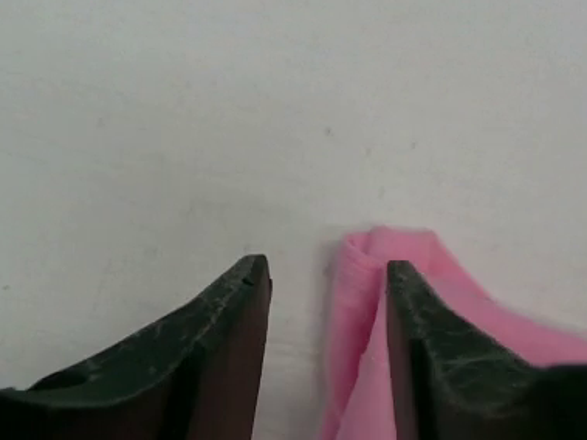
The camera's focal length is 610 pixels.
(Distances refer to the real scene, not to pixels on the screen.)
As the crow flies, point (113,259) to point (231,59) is 9.5 centimetres.
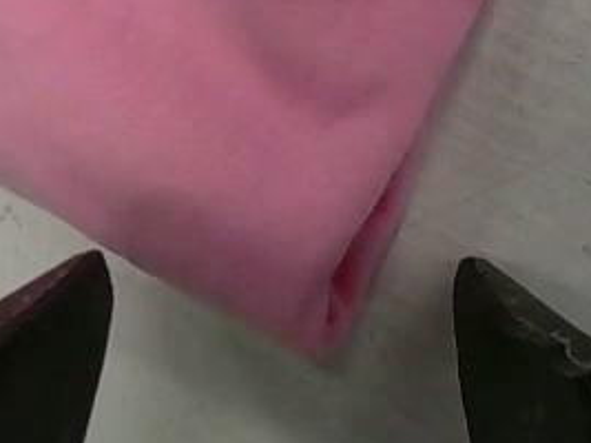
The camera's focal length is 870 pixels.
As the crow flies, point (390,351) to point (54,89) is 7.5 centimetres.
